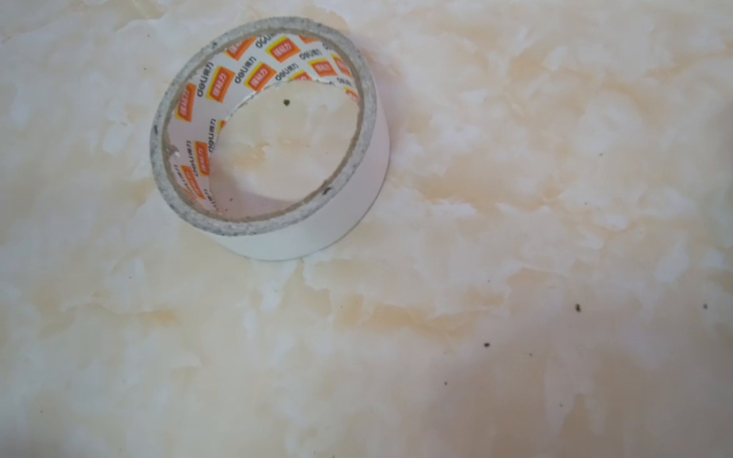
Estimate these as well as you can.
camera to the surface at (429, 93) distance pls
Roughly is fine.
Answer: 17 centimetres
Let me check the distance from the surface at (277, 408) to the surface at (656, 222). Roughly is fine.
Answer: 15 centimetres
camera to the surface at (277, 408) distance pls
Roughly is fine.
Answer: 14 centimetres
